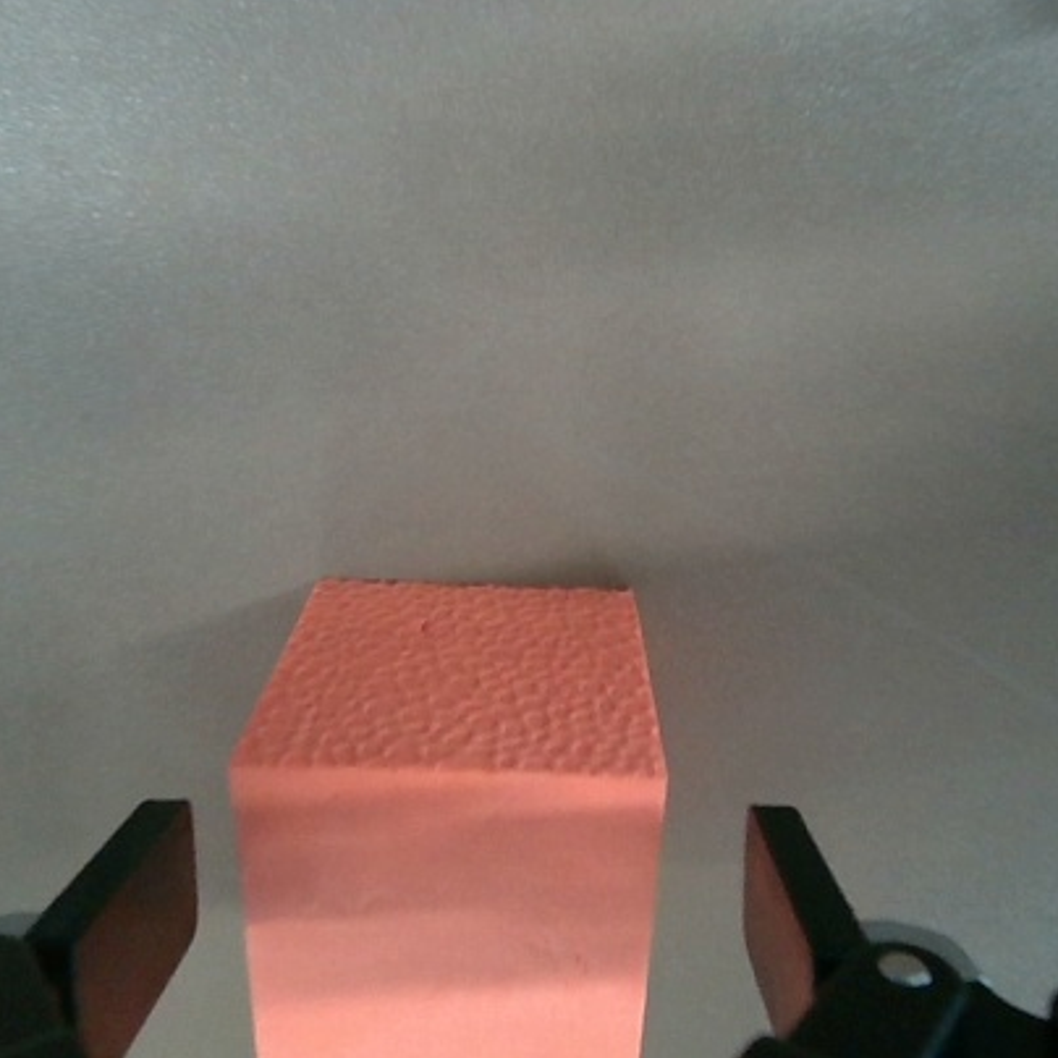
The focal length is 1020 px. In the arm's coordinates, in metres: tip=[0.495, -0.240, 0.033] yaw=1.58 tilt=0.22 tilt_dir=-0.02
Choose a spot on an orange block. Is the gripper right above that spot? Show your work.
Orange block: at (451, 852)
Where the gripper would land: (468, 869)
Error right in the picture ≈ 0.000 m
Error up in the picture ≈ 0.019 m
Picture right, in the arm's axes = (cos(yaw), sin(yaw)) = (cos(1.58), sin(1.58)) = (-0.009, 1.000)
Picture up, in the arm's axes = (-sin(yaw), cos(yaw)) = (-1.000, -0.009)
Move = error right * picture right + error up * picture up = 0.000 * (-0.009, 1.000) + 0.019 * (-1.000, -0.009) = (-0.019, 0.000) m
Target = tip + move = (0.495, -0.240) + (-0.019, 0.000) = (0.476, -0.240) m
Distance to move = sqrt((-0.019)^2 + 0.000^2) = 0.019 m
Lined up (within 0.02 m)? 0.019 < 0.02, so yes
